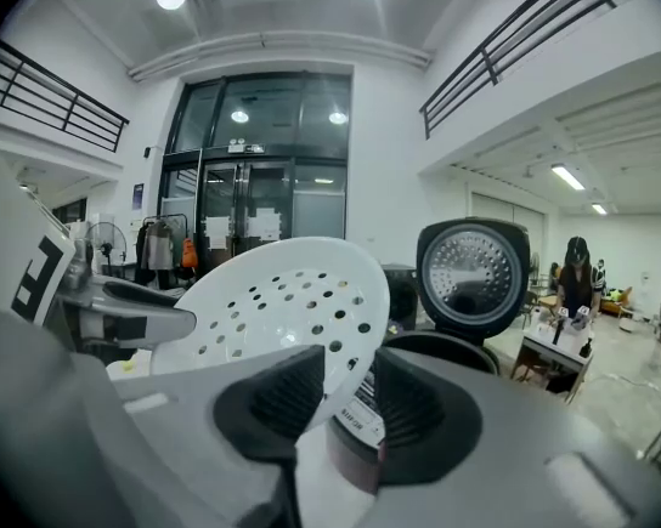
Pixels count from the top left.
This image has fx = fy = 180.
Please report the distance between the lens and the tray near <282, 299>. In centimeters, please. Return JSON.
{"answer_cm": 17}
Any idea how far the surface at <300, 169> is from the tray near <282, 299> (centimeters)? Return JSON.
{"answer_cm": 317}
Give me the depth of the surface at <212, 214>. In centimeters, please. Return JSON.
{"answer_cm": 281}
